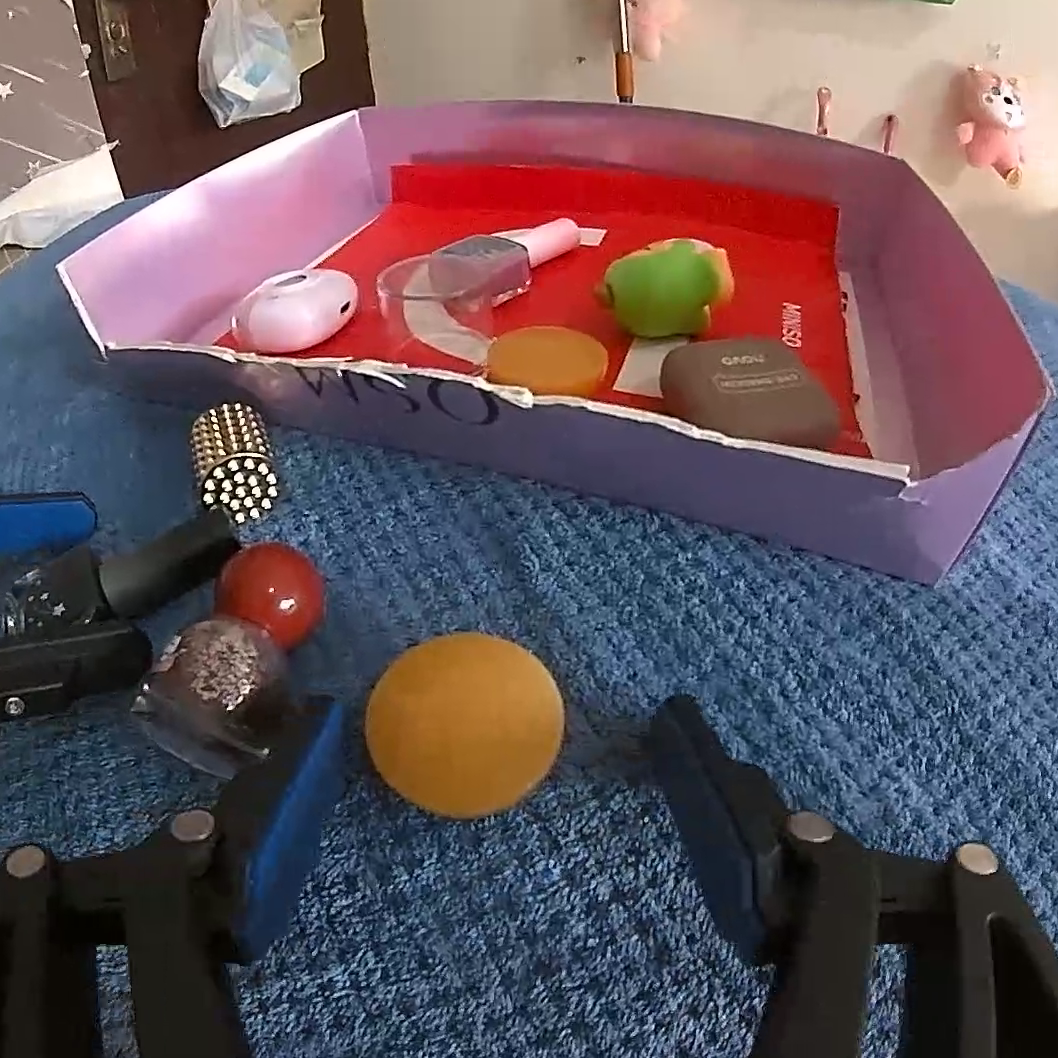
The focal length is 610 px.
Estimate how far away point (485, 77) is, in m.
1.095
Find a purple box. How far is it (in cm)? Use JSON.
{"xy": [954, 386], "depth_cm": 14.0}
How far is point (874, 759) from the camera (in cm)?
11.0
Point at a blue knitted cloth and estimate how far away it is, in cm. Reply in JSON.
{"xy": [521, 982], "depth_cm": 9.1}
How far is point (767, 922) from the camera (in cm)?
5.9
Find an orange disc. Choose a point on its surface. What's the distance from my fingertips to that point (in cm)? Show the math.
Where the fingertips would meet: at (502, 719), depth ~ 12.9 cm
Orange disc: at (465, 715), depth ~ 10.4 cm
Ahead = object depth - fingertip depth = 10.4 - 12.9 = -2.5 cm
Right of the fingertips ~ -0.7 cm
Down from the fingertips ~ -0.8 cm
Straight-line distance = sqrt(ahead**2 + right**2 + down**2) = sqrt((-2.5)**2 + (-0.7)**2 + (-0.8)**2) = 2.7 cm
